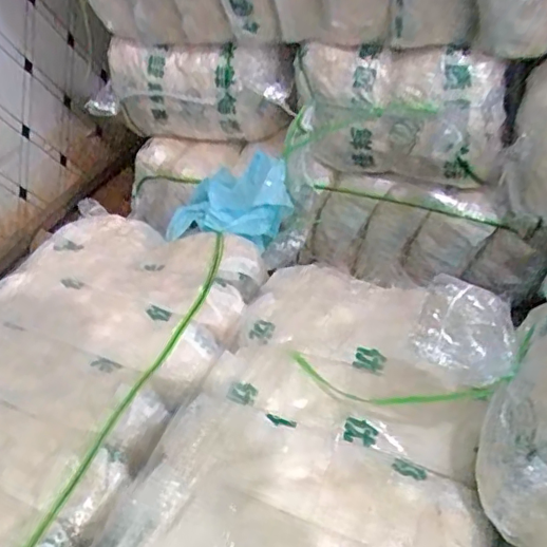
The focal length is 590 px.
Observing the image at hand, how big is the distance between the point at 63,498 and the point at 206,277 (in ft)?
0.87

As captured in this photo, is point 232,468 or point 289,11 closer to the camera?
point 232,468

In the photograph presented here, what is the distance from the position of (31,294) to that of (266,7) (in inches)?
16.36

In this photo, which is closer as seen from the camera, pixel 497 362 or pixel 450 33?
pixel 497 362

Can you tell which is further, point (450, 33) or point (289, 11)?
point (289, 11)

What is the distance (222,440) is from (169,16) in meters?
0.53

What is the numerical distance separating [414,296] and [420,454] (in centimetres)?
17.1

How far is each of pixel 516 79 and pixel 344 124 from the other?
0.20 meters

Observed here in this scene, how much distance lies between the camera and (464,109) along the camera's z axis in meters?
0.65

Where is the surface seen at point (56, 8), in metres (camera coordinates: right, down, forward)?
(-0.367, -0.447, 0.992)

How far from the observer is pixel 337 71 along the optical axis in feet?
2.19

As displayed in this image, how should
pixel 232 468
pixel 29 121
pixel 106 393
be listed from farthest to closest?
pixel 29 121, pixel 106 393, pixel 232 468

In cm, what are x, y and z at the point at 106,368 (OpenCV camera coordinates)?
(-15.9, 9.0, 55.6)

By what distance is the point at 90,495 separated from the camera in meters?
0.46

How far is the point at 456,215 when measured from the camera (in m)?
0.74

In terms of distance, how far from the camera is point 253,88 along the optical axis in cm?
74.6

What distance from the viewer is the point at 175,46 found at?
0.77 meters

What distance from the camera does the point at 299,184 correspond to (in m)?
0.75

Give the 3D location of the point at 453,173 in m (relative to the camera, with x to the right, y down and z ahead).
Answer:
(0.218, -0.121, 0.711)

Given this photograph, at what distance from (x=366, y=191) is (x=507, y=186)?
170mm

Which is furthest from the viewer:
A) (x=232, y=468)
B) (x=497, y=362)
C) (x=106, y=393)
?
(x=106, y=393)

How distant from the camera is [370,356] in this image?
0.55 metres

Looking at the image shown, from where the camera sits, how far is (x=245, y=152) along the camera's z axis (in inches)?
33.26
